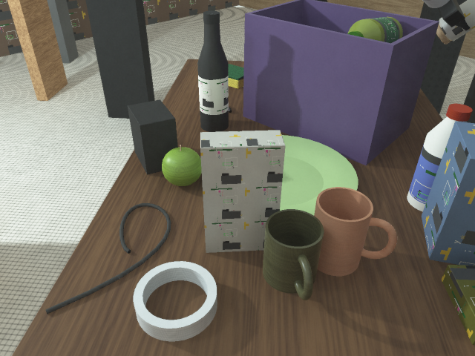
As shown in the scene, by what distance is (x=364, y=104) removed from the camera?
2.255 feet

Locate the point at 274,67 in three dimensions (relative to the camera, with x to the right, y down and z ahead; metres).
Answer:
(0.072, -0.216, 0.782)

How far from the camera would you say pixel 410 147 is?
792mm

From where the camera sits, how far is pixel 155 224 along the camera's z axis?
1.974 feet

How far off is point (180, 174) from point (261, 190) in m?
0.19

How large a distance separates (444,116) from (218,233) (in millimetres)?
2432

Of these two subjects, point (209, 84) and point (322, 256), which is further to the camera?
point (209, 84)

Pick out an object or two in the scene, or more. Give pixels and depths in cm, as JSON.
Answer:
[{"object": "box", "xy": [240, 187], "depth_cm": 49.2}, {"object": "bottle", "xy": [213, 77], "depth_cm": 77.0}]

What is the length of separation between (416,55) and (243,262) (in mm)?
488

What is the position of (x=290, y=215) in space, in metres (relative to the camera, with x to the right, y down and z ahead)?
(0.068, 0.048, 0.513)

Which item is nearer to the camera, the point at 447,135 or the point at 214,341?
the point at 214,341

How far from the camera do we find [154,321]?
1.432ft

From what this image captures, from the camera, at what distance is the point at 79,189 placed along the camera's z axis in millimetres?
1857

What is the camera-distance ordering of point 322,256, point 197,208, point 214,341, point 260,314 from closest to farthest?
point 214,341 < point 260,314 < point 322,256 < point 197,208

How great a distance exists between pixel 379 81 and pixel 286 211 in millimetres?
299

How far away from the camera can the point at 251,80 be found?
0.83m

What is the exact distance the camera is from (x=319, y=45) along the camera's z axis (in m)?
0.70

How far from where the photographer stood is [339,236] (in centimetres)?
48.3
